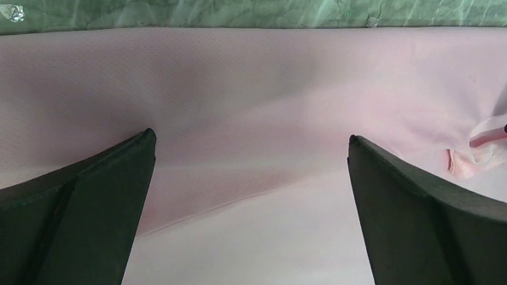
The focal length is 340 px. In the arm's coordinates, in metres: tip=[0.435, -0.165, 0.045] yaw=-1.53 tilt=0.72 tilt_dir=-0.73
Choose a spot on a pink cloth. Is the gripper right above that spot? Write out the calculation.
Pink cloth: pixel (254, 111)
Spot straight below the gripper: (223, 116)
Gap right in the picture ≈ 0.018 m
Gap up in the picture ≈ -0.001 m
Picture right, in the arm's axes = (cos(yaw), sin(yaw)) = (cos(-1.53), sin(-1.53)) = (0.041, -0.999)
Picture up, in the arm's axes = (-sin(yaw), cos(yaw)) = (0.999, 0.041)
Move = gap right * picture right + gap up * picture up = 0.018 * (0.041, -0.999) + (-0.001) * (0.999, 0.041) = (0.000, -0.018) m
New position = tip + move = (0.435, -0.165) + (0.000, -0.018) = (0.435, -0.183) m
Length of the move = sqrt(0.000^2 + (-0.018)^2) = 0.018 m
Lined up (within 0.02 m)? 0.018 < 0.02, so yes
